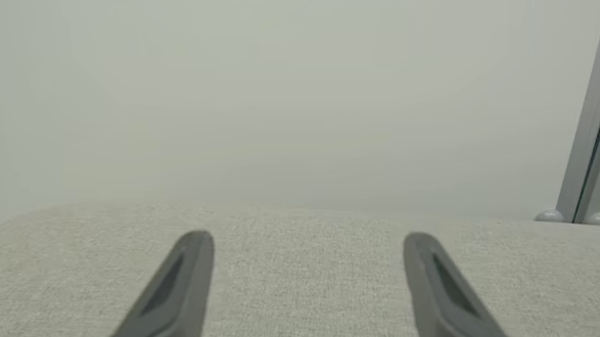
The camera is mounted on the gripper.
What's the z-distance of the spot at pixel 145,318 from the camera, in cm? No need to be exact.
The spot at pixel 145,318 sits about 8 cm away.
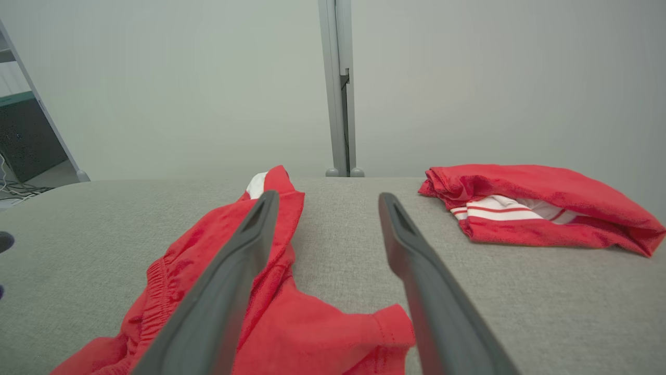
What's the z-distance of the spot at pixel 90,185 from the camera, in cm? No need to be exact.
The spot at pixel 90,185 sits about 50 cm away.
